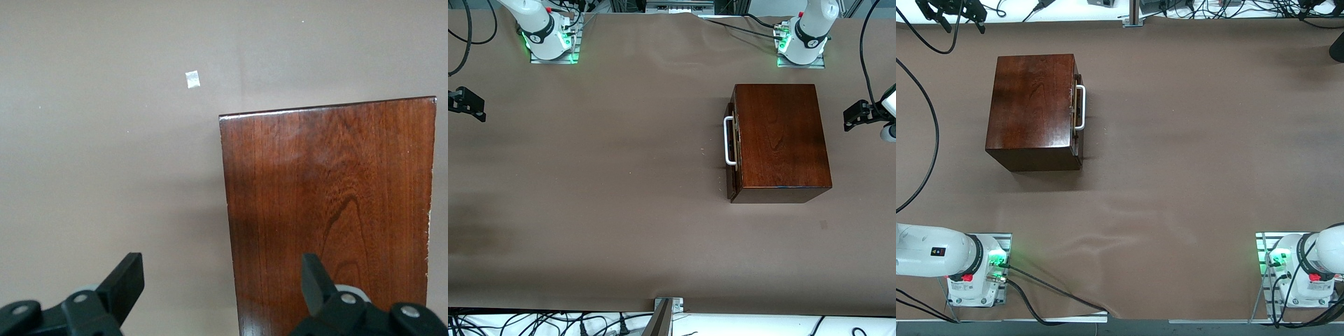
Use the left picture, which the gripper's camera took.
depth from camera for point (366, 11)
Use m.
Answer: 0.485m, roughly.
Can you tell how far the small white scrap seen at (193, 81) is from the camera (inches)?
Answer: 20.5in or so.
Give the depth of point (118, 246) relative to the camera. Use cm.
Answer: Its depth is about 59.1cm.
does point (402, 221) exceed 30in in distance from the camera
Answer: No
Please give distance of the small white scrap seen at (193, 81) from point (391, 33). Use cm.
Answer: Just about 37.4cm.
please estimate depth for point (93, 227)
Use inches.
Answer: It's about 23.0in away.
